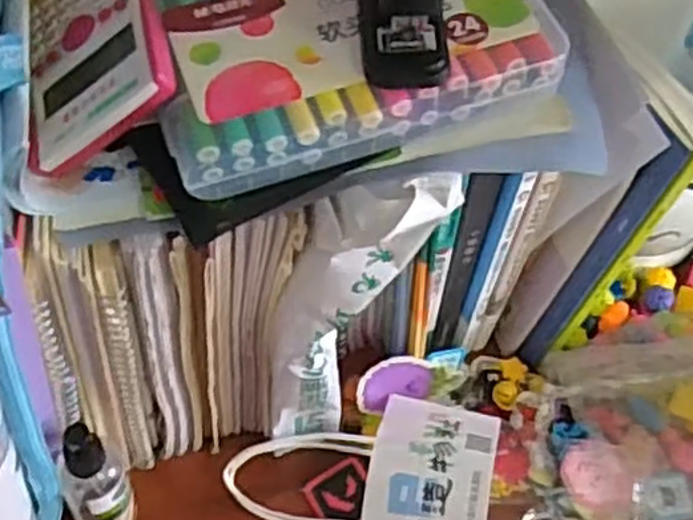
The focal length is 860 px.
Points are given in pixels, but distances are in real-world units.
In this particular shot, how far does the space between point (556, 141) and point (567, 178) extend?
0.067 meters

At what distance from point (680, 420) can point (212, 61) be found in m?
0.453

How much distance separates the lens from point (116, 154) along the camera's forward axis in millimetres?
410

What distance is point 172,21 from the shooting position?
398 mm

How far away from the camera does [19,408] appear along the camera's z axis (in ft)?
1.336

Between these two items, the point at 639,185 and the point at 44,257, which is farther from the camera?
the point at 639,185

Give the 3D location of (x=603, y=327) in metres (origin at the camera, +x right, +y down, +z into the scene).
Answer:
(0.199, 0.052, 0.672)

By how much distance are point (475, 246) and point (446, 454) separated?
138mm

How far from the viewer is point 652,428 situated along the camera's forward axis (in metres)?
0.651

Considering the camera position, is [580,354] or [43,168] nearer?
[43,168]

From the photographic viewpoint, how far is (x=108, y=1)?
40.0 cm

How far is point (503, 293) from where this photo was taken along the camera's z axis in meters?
0.606

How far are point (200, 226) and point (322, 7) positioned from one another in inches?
4.68

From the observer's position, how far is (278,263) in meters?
0.449

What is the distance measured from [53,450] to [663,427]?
0.431m

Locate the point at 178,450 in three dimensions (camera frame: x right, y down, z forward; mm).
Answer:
(-116, 131, 602)

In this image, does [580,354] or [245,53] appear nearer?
[245,53]

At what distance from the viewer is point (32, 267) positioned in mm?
396

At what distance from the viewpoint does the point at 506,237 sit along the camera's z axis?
0.538 metres

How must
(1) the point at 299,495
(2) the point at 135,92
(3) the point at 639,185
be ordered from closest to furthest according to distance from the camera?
1. (2) the point at 135,92
2. (3) the point at 639,185
3. (1) the point at 299,495

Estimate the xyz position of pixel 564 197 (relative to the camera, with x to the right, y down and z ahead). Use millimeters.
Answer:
(131, -38, 516)

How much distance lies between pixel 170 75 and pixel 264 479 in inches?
13.15

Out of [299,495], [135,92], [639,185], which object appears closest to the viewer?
[135,92]
